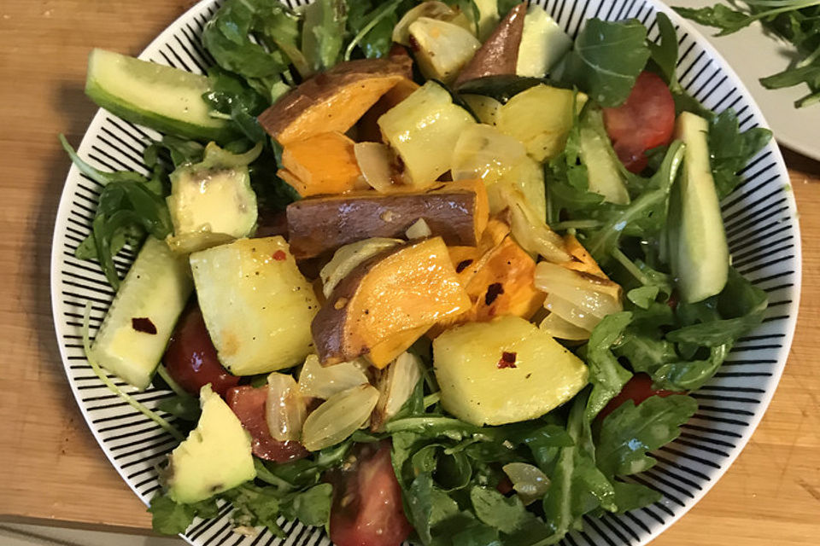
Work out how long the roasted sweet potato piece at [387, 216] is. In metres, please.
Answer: My estimate is 0.062 metres.
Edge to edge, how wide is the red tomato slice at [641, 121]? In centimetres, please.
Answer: Looks like 2.4 centimetres.
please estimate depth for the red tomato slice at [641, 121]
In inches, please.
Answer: Roughly 13.6 inches.
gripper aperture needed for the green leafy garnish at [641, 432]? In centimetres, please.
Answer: I'd put it at 2.0 centimetres.
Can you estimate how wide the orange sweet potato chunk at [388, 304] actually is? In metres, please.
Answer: I'd put it at 0.028 metres.
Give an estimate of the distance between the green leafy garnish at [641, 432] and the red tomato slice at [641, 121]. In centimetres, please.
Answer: ~10.4 centimetres
